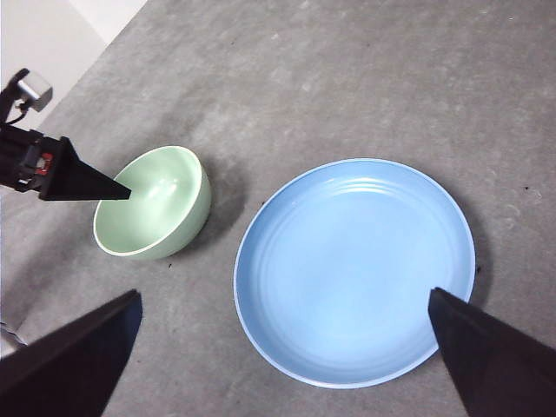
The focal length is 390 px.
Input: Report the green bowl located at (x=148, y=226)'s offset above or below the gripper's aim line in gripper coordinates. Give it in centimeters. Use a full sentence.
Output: The TCP, moving up or down in the tool frame to center on the green bowl located at (x=148, y=226), needs to go 11.7cm down.
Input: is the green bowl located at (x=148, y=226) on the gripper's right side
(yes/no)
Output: no
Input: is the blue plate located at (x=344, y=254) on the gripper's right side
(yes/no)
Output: yes
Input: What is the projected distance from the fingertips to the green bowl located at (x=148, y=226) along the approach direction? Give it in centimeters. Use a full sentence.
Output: Measured along the approach axis, the fingertips are short of the green bowl located at (x=148, y=226) by 32.1cm.
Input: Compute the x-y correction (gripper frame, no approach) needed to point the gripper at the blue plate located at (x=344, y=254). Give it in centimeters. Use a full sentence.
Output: The in-plane displacement from the gripper axis to the blue plate located at (x=344, y=254) amounts to 5.2cm right and 9.1cm down.
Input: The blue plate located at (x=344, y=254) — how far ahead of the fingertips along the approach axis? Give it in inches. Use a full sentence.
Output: Along the tool axis, the blue plate located at (x=344, y=254) sits beyond the tool tip by 8.0in.
